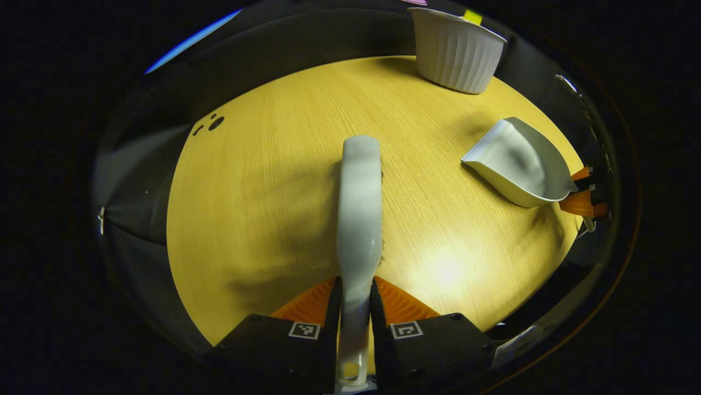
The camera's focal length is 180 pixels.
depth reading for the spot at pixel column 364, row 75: 279 mm
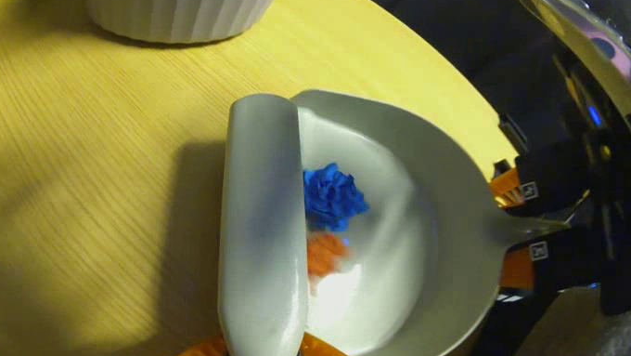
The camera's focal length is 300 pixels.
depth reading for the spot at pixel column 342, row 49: 308 mm
